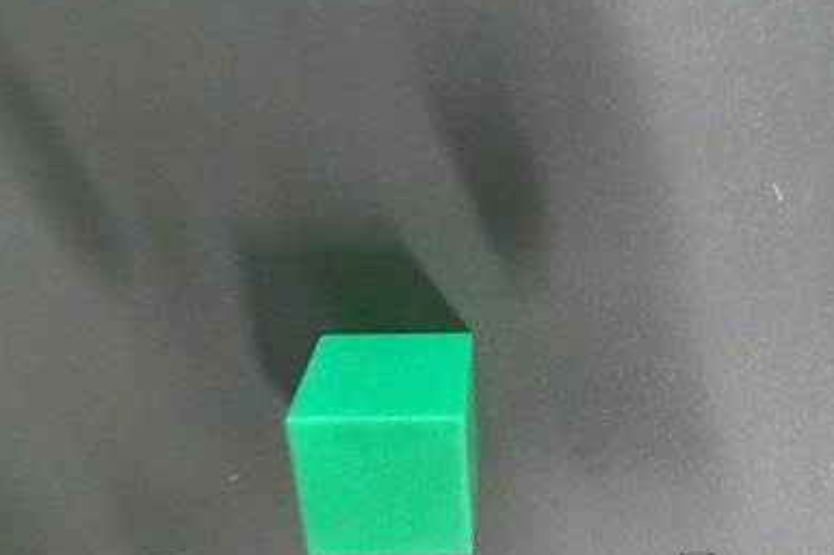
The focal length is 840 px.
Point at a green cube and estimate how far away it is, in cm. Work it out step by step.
Position in the image: (384, 445)
Opposite edges: (289, 446), (475, 442)
Apparent size = √((475 - 289)² + (446 - 442)²) = 186 px
Physical size ≈ 3.7 cm
Depth = focal length · physical size / apparent size = 840 · 3.7 / 186 = 16.7 cm
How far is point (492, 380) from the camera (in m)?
0.20
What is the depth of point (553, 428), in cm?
20.2
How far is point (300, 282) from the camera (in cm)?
18.8
